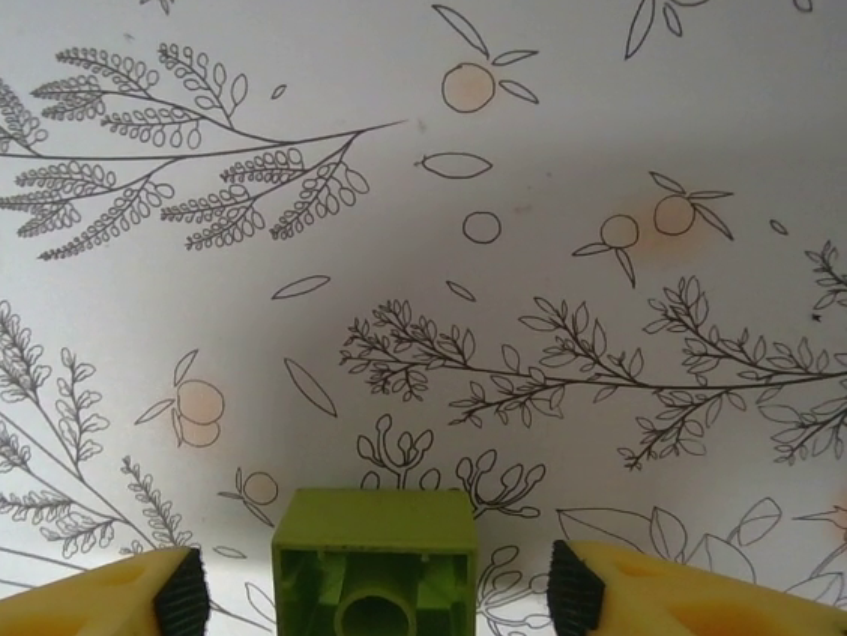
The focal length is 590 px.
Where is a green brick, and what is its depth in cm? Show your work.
Location: (374, 566)
Endpoints: (275, 598), (473, 598)
Size in the image = 473 - 275 = 198 px
Actual size ≈ 3.1 cm
Depth = focal length * actual size / size in the image = 590 * 3.1 / 198 = 9.2 cm
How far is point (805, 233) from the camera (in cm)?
9.6
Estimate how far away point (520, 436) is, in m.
0.107
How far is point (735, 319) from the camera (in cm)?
9.9
